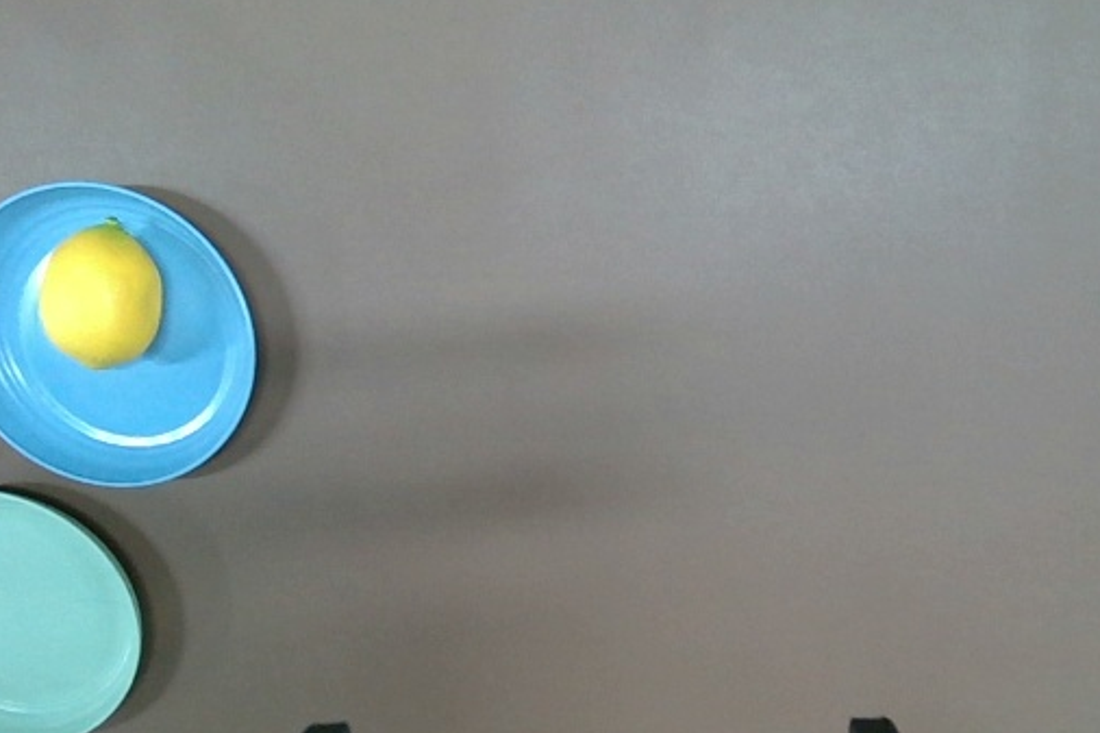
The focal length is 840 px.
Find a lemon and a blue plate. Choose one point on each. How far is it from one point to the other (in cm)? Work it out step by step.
Lemon: at (101, 286), depth ≈ 49.3 cm
Blue plate: at (135, 423), depth ≈ 56.7 cm
Offset across the image ≈ 8.5 cm
Depth offset = 56.7 - 49.3 = 7.4 cm
Straight-line distance = sqrt(offset across the image^2 + depth offset^2) = sqrt(8.5^2 + 7.4^2) = 11.3 cm
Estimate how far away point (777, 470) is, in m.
0.583
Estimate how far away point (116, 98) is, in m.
0.532
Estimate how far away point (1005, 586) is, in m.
0.602
